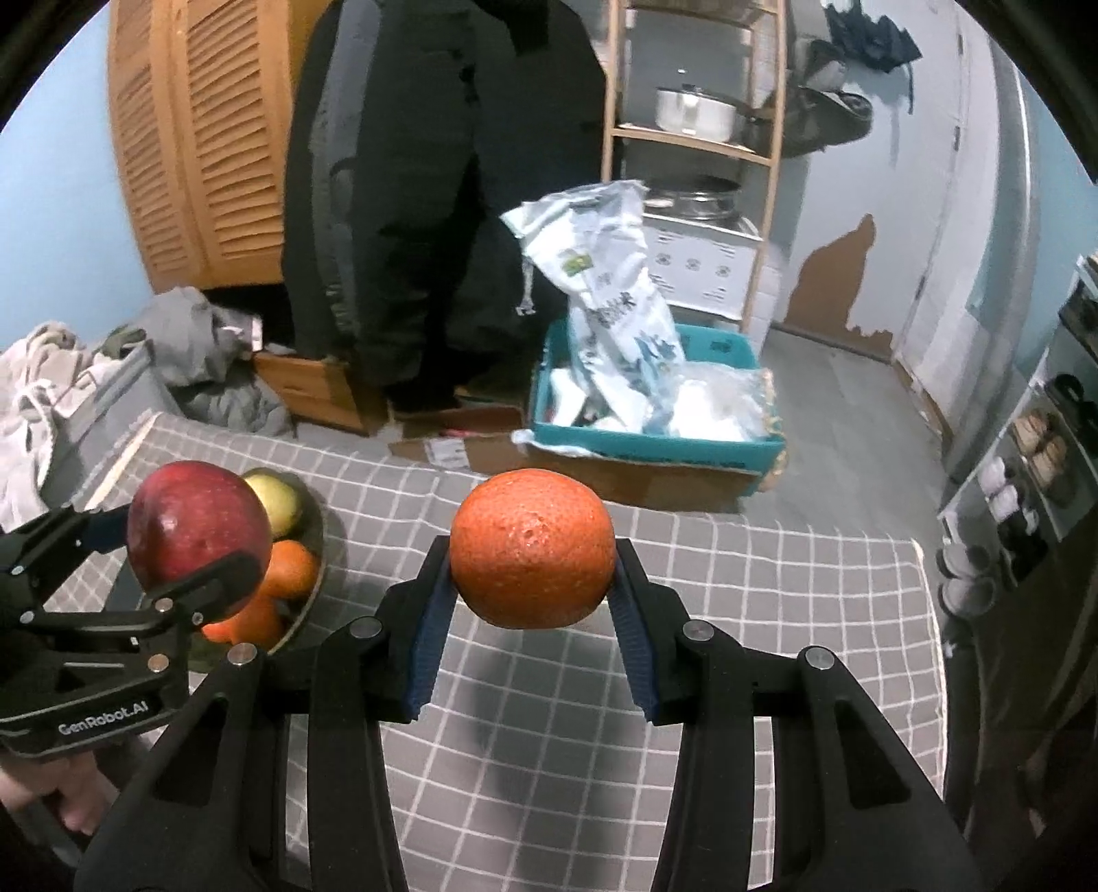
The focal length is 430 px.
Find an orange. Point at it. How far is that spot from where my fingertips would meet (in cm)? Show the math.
Where the fingertips would meet: pixel (534, 560), depth: about 12.9 cm
Orange: pixel (532, 537), depth: about 9.7 cm
Ahead = object depth - fingertip depth = 9.7 - 12.9 = -3.2 cm
Right of the fingertips: about -0.1 cm
Down from the fingertips: about -1.5 cm
Total distance = sqrt(ahead^2 + right^2 + down^2) = sqrt((-3.2)^2 + (-0.1)^2 + (-1.5)^2) = 3.5 cm
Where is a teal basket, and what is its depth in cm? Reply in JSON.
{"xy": [703, 345], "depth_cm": 69.1}
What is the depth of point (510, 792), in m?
0.241
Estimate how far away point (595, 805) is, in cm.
23.2
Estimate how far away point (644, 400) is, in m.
0.587
